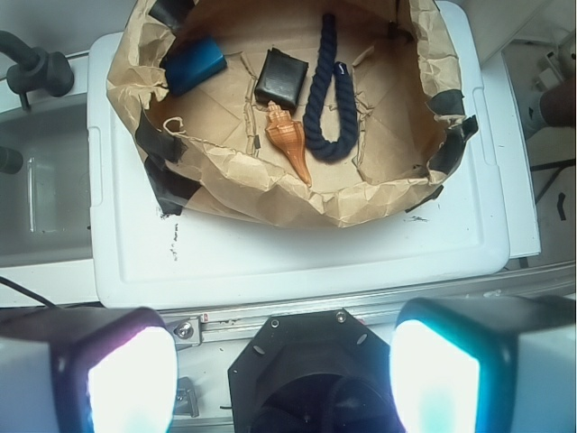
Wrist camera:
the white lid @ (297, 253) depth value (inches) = 11.2
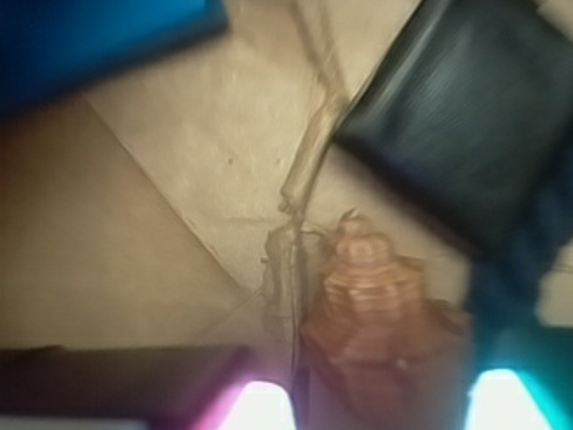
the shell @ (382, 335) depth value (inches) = 4.5
